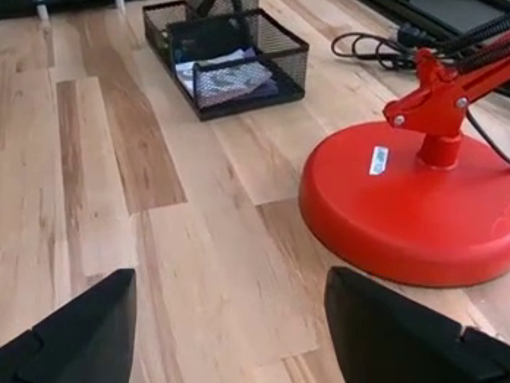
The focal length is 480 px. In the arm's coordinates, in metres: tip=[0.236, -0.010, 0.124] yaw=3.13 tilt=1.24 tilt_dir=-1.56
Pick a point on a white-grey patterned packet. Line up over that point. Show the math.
White-grey patterned packet: at (229, 79)
Going straight down, the gripper lands: below the picture
Offset right in the picture ≈ 0.015 m
Offset up in the picture ≈ 0.328 m
Picture right, in the arm's axes = (cos(yaw), sin(yaw)) = (cos(3.13), sin(3.13)) = (-1.000, 0.012)
Picture up, in the arm's axes = (-sin(yaw), cos(yaw)) = (-0.012, -1.000)
Move = offset right × picture right + offset up × picture up = 0.015 × (-1.000, 0.012) + 0.328 × (-0.012, -1.000) = (-0.019, -0.328) m
New position = tip + move = (0.236, -0.010) + (-0.019, -0.328) = (0.217, -0.338) m
Length of the move = √((-0.019)² + (-0.328)²) = 0.329 m
Lined up before moving (within 0.02 m)? 0.329 ≥ 0.02, so no
